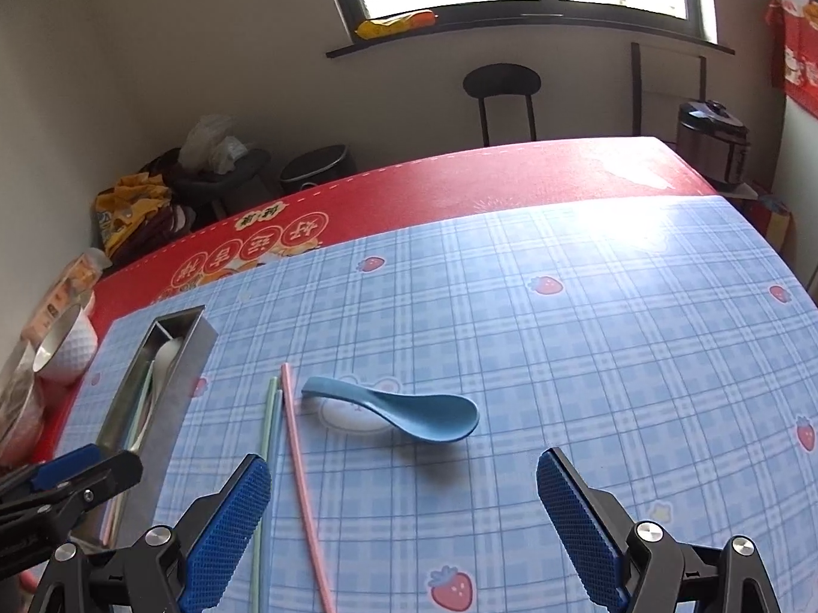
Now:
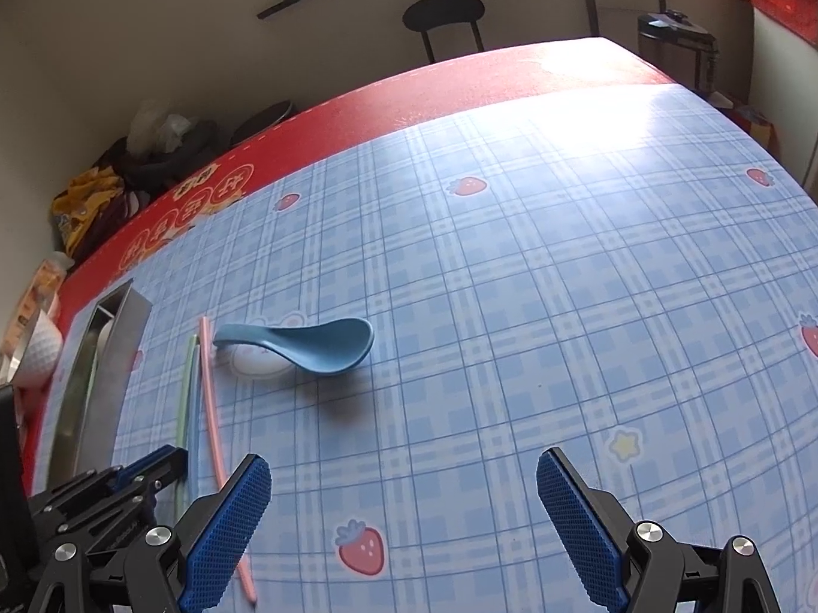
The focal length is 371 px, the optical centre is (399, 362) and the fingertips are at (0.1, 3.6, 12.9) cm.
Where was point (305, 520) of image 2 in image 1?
[399, 564]
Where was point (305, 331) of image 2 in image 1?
[408, 400]
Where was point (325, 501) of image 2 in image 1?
[421, 549]
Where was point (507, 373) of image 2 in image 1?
[578, 455]
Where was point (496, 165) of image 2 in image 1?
[570, 268]
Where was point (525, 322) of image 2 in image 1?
[594, 415]
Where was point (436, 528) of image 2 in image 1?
[519, 574]
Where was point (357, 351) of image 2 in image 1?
[464, 426]
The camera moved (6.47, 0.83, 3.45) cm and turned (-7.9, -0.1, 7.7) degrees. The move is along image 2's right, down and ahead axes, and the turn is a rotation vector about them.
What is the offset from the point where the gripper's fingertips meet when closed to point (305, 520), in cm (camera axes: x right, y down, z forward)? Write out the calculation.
Same point in image 1: (399, 564)
Lens distortion: too large to triangulate
Estimated depth: about 17.9 cm
Right of the camera: about -5.0 cm
Down from the camera: about 8.4 cm
Offset = (right, down, depth) - fingertips = (-5.0, 8.4, 17.9) - (0.1, 3.6, 12.9) = (-5.1, 4.8, 5.0) cm
Between the fingers? no
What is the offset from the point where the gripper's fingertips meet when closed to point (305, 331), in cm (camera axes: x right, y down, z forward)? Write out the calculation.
Same point in image 1: (408, 400)
Lens distortion: small
Corrected for the turn = (408, 400) rotated by (7.9, 0.1, -7.7) degrees = (410, 347)
Disparity in x = 410 - 305 = 105 px
Pixels from centre = 410 - 399 = 11 px
Depth = (focal length * move right - pixels from centre * move ahead) / disparity = (371 * 6.47 - 11 * 3.45) / 105 = (2400.37 - 37.95) / 105 = 2362.42 / 105 = 22.5 cm
Right of the camera: about -5.9 cm
Down from the camera: about -1.9 cm
Offset = (right, down, depth) - fingertips = (-5.9, -1.9, 22.5) - (0.1, 3.6, 12.9) = (-6.0, -5.5, 9.6) cm
Between the fingers? no
